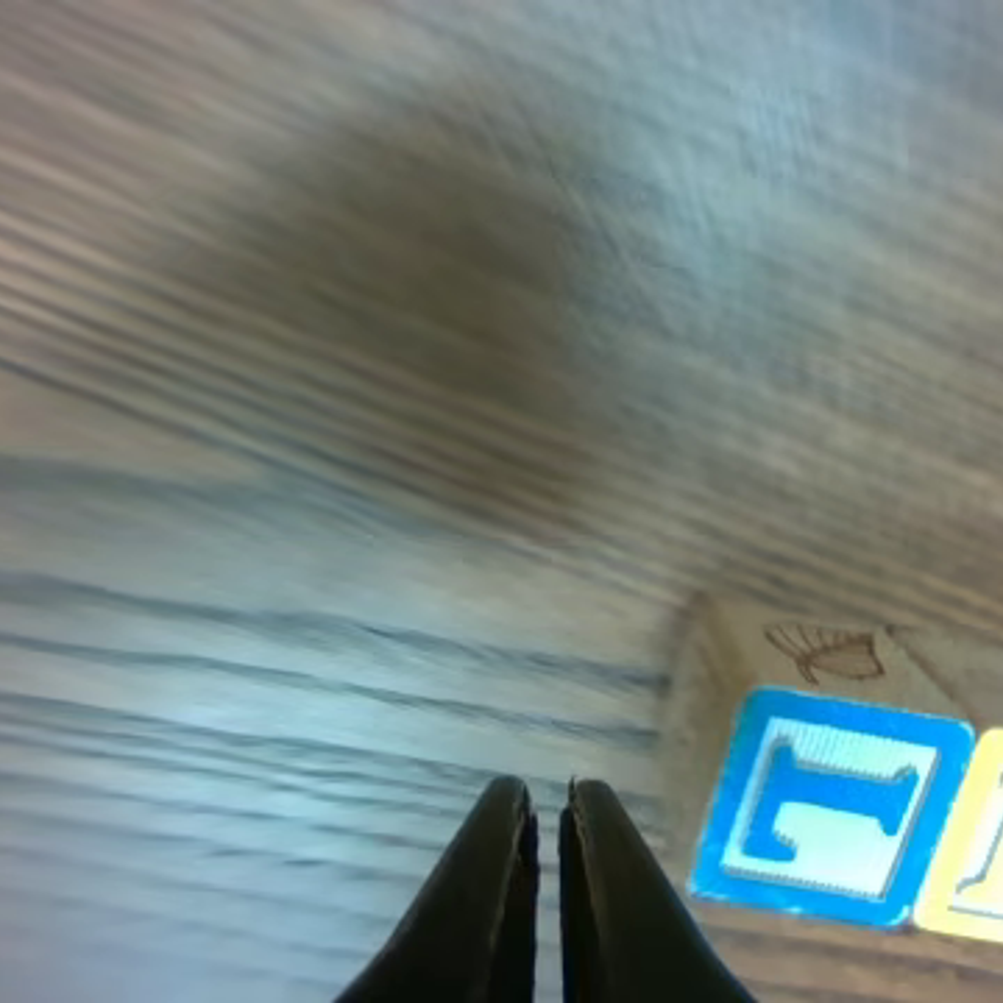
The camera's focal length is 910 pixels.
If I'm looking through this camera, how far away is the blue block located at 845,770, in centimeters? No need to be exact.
Depth: 11cm.
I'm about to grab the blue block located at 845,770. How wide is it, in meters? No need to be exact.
Probably around 0.03m.
